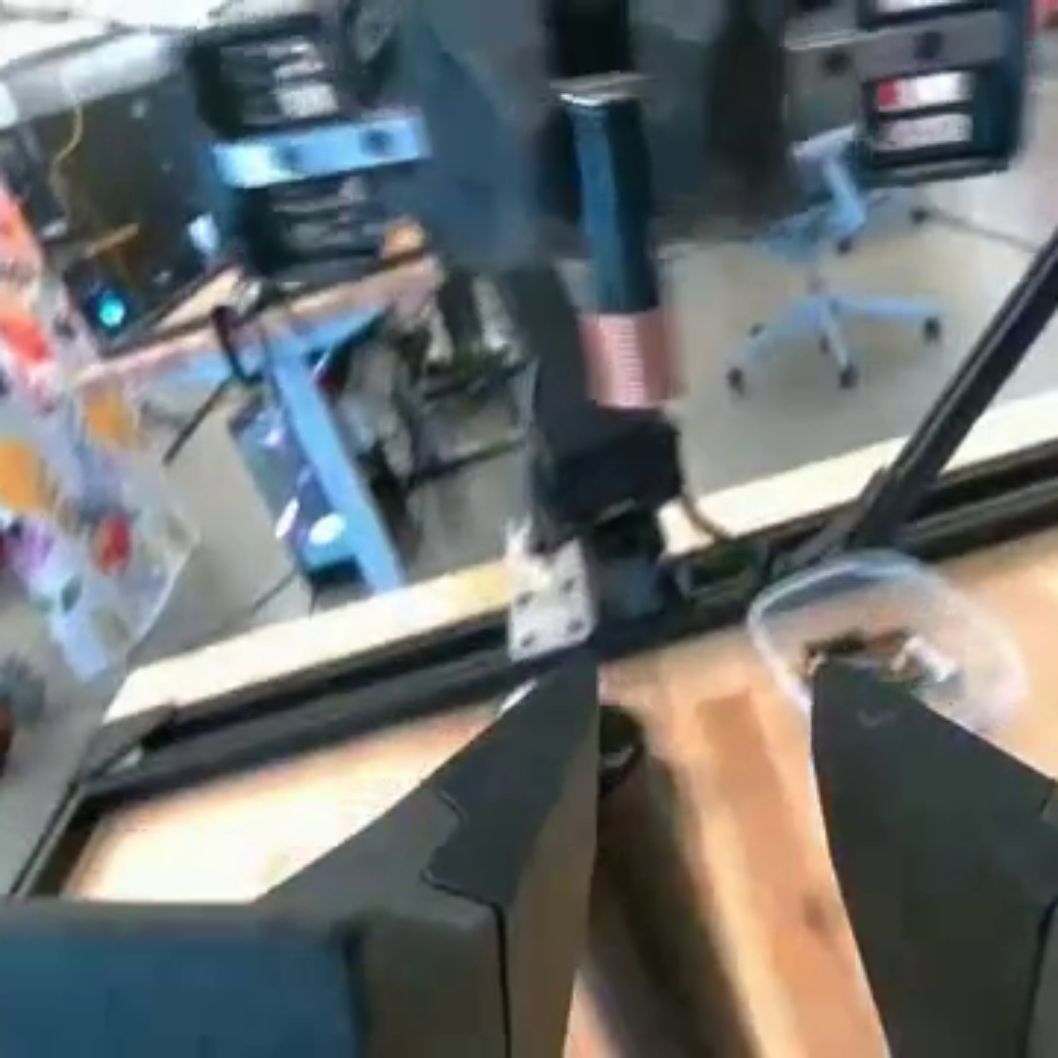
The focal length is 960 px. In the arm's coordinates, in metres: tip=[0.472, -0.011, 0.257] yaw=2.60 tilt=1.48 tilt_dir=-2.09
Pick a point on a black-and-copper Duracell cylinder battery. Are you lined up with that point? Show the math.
Black-and-copper Duracell cylinder battery: pixel (624, 318)
Where the gripper would land if lowered vertically: below the image
Gap right in the image ≈ -0.005 m
Gap up in the image ≈ 0.107 m
Image right, in the arm's axes = (cos(yaw), sin(yaw)) = (cos(2.60), sin(2.60)) = (-0.857, 0.516)
Image up, in the arm's axes = (-sin(yaw), cos(yaw)) = (-0.516, -0.857)
Move = gap right × image right + gap up × image up = -0.005 × (-0.857, 0.516) + 0.107 × (-0.516, -0.857) = (-0.051, -0.094) m
New position = tip + move = (0.472, -0.011) + (-0.051, -0.094) = (0.421, -0.105) m
Distance to move = √((-0.051)² + (-0.094)²) = 0.107 m
Lined up (within 0.02 m)? 0.107 ≥ 0.02, so no
